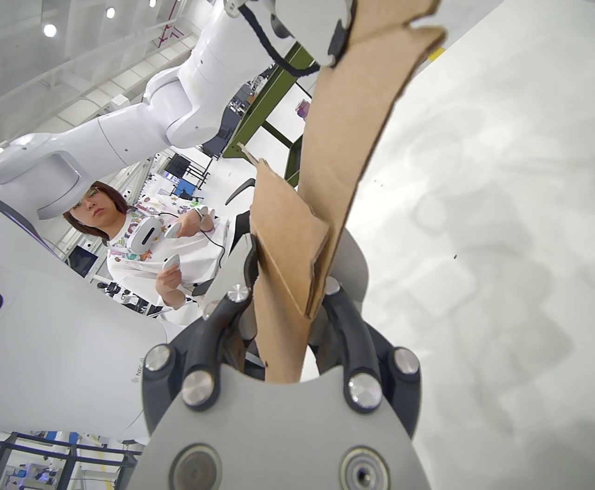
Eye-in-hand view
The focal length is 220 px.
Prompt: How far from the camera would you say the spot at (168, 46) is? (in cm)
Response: 489.4 cm

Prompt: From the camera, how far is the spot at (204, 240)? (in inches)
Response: 34.7 in

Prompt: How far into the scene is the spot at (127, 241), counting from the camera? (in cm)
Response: 80.2 cm

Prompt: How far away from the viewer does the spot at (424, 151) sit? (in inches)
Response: 12.9 in

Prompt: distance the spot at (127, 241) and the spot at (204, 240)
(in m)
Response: 0.278 m

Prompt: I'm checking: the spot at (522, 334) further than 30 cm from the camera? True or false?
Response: false

